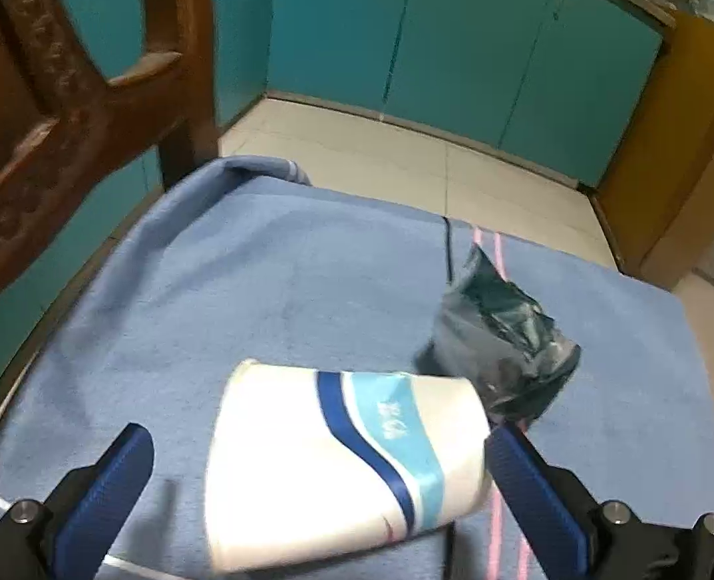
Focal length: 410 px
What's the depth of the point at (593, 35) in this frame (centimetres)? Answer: Around 92.9 centimetres
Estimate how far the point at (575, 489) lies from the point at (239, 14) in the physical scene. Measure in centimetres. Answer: Around 120.3 centimetres
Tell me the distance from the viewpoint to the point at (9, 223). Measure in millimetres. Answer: Around 94 millimetres
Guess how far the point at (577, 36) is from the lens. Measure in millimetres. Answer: Around 947 millimetres
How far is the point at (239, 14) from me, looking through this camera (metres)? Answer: Around 0.900 metres
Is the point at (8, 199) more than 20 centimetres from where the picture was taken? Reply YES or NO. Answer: NO
